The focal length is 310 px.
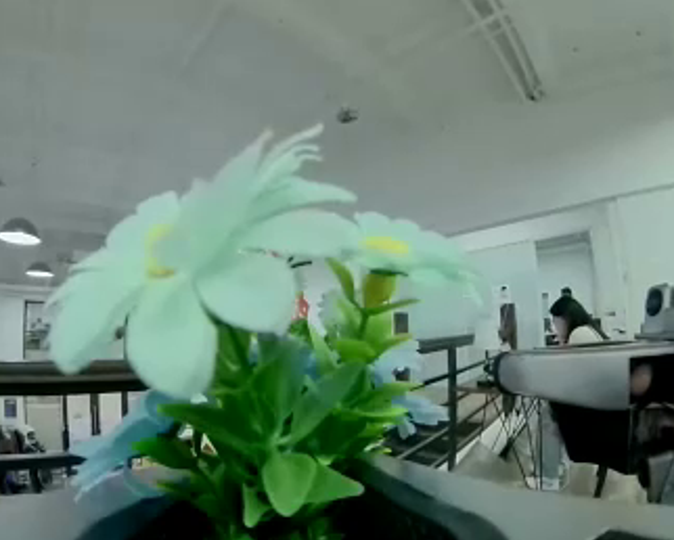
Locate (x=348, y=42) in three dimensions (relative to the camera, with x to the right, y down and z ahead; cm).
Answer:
(15.1, -201.0, 251.0)

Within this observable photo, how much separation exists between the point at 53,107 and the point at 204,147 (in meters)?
1.835

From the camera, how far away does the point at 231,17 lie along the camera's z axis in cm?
210.1

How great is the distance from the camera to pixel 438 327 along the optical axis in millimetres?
5314

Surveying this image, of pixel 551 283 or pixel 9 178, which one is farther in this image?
pixel 551 283

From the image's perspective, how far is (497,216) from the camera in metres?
3.311

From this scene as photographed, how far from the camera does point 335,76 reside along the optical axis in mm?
2906

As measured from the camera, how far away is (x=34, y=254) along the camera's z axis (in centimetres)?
418.7

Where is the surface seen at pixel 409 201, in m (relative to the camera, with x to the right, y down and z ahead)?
(0.901, -0.844, 3.915)

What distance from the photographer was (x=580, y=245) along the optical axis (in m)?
4.515

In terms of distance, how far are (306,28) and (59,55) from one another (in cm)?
221.2

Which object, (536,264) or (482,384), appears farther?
(536,264)

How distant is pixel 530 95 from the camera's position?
295.2cm

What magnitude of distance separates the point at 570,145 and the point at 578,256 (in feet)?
8.113

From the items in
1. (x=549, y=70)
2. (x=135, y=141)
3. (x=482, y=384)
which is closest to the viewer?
(x=482, y=384)

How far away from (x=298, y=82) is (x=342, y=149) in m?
1.327

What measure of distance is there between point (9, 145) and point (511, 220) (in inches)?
228.90

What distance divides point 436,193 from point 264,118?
2178mm

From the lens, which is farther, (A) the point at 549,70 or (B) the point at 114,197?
(B) the point at 114,197

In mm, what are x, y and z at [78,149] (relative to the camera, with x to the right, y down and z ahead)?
(-3137, -1565, 3039)

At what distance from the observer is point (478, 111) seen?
339.6 centimetres

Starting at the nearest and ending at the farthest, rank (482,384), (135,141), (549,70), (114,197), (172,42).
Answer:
(482,384) < (172,42) < (549,70) < (135,141) < (114,197)

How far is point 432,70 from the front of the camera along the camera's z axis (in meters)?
2.856
